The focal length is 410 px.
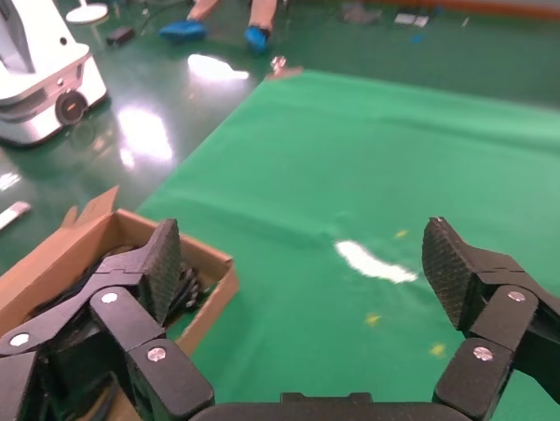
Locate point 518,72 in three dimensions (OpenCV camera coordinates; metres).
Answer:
(1.251, -0.725, 2.121)

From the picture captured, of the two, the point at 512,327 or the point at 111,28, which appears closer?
the point at 512,327

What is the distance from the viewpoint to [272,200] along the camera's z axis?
54.7cm

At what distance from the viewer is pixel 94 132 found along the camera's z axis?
6.740 ft

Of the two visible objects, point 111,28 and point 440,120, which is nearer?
point 440,120

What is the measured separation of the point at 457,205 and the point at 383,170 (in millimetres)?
109

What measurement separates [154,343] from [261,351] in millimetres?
331

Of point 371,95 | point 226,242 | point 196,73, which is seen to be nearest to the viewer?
point 226,242

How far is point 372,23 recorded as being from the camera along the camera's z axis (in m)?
2.67

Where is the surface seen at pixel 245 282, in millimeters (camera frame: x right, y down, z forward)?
(-39, 81, 461)

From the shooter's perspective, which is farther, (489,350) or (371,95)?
(371,95)

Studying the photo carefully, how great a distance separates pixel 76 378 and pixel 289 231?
1.348ft

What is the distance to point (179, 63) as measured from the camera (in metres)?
2.51

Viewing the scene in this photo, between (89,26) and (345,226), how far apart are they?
326.0 cm

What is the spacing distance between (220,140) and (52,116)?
167.2cm

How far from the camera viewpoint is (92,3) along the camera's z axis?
3.36m

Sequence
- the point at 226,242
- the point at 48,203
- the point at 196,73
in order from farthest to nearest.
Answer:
the point at 196,73, the point at 48,203, the point at 226,242

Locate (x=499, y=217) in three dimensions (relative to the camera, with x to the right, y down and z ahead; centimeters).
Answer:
(27.1, 0.8, 49.9)

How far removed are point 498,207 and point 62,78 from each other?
6.545 feet

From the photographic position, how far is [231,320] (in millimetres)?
429

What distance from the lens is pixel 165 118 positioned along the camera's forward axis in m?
2.11

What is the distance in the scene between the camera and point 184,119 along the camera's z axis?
2.08 meters

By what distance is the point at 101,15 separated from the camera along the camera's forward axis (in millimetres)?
3161
